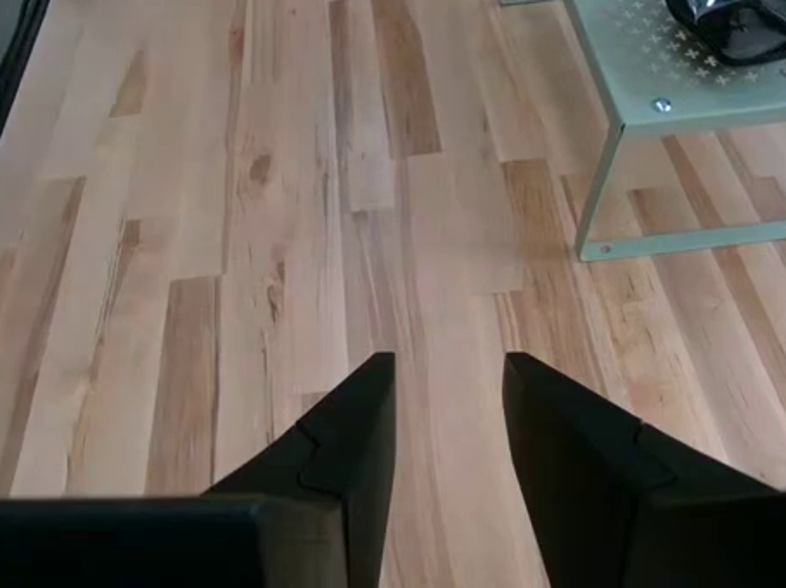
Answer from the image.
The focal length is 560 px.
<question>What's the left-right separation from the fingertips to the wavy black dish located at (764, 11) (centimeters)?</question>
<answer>17.4 cm to the right</answer>
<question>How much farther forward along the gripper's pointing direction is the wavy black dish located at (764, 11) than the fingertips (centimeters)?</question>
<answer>22.2 cm</answer>
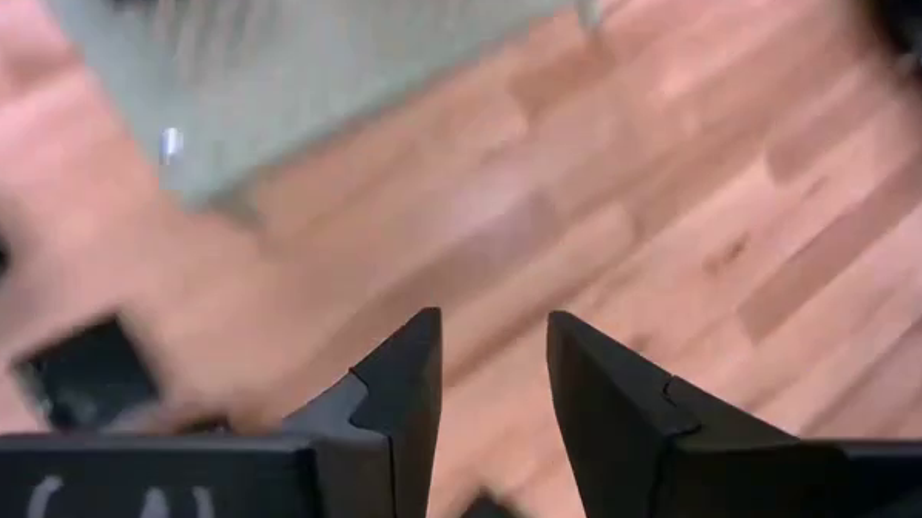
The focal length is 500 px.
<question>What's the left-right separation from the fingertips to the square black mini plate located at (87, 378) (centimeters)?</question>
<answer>23.0 cm to the left</answer>
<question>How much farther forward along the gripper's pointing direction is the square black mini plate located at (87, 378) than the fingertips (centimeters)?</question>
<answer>15.1 cm</answer>
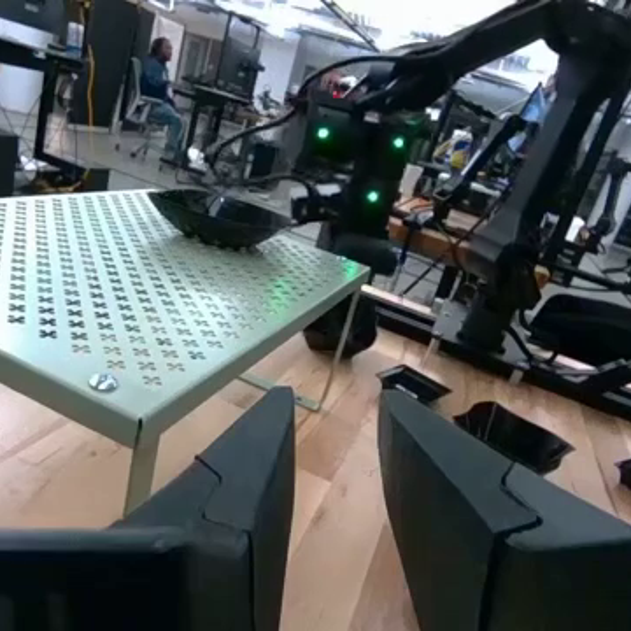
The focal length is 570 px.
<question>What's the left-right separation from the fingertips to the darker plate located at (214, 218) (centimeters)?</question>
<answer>6.6 cm to the left</answer>
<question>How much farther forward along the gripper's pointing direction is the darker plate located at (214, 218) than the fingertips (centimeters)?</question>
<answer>28.9 cm</answer>
